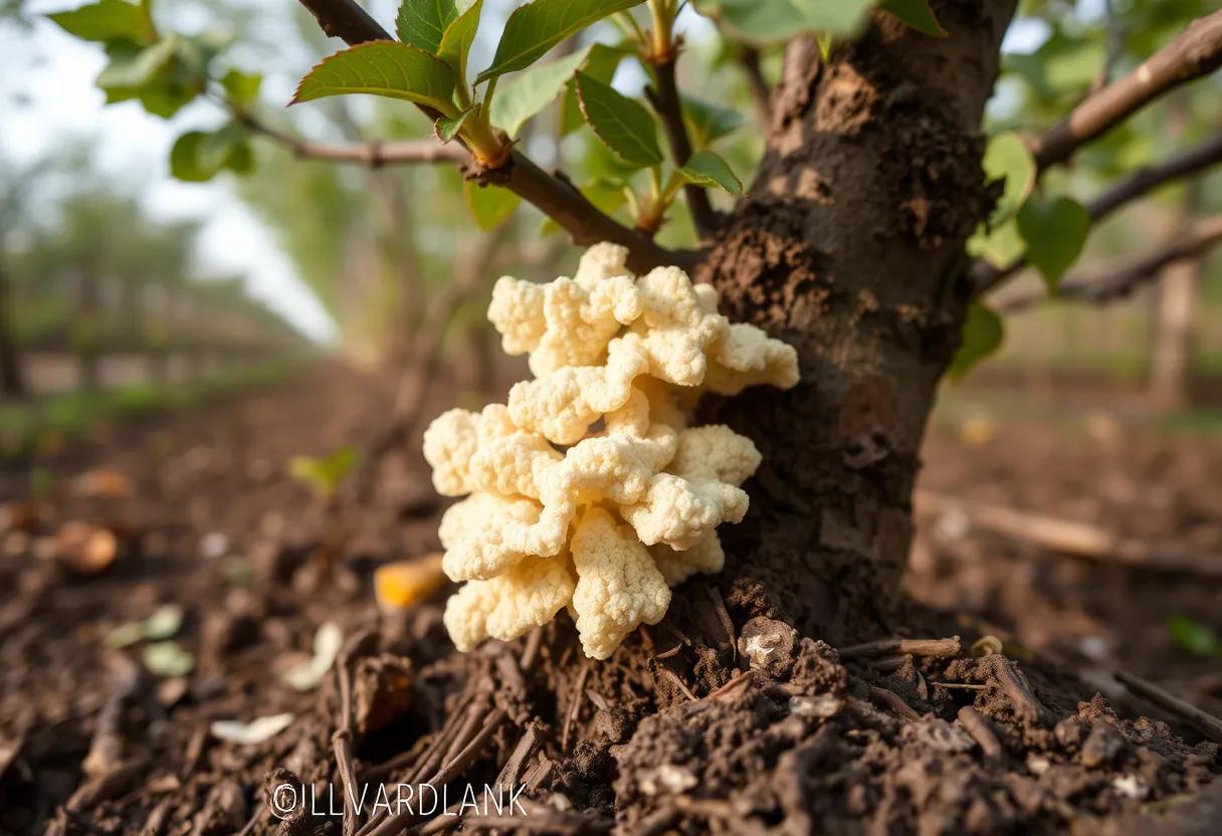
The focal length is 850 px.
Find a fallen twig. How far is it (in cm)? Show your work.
Pixel: (905, 648)
Edges: (840, 651), (962, 645)
Apparent size = √((962 − 840)² + (651 − 645)²) = 122 px
Actual size ≈ 5.0 cm
Distance = focal length × actual size ÷ apparent size = 850 × 5.0 ÷ 122 = 34.8 cm
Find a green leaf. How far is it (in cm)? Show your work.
Pixel: (383, 76)
Edges: (301, 78), (453, 78)
Apparent size = 453 − 301 = 152 px
Actual size ≈ 5.2 cm
Distance = focal length × actual size ÷ apparent size = 850 × 5.2 ÷ 152 = 29.1 cm
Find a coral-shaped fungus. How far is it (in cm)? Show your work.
Pixel: (597, 452)
Edges: (471, 647), (684, 276)
Apparent size = √((684 − 471)² + (647 − 276)²) = 428 px
Actual size ≈ 17.2 cm
Distance = focal length × actual size ÷ apparent size = 850 × 17.2 ÷ 428 = 34.2 cm
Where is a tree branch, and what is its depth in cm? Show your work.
Pixel: (358, 150)
Edges: (233, 115), (468, 159)
Apparent size = √((468 − 233)² + (159 − 115)²) = 239 px
Actual size ≈ 13.7 cm
Distance = focal length × actual size ÷ apparent size = 850 × 13.7 ÷ 239 = 48.7 cm
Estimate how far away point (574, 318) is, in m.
0.353
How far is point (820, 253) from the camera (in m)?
0.388
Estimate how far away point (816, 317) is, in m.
0.390
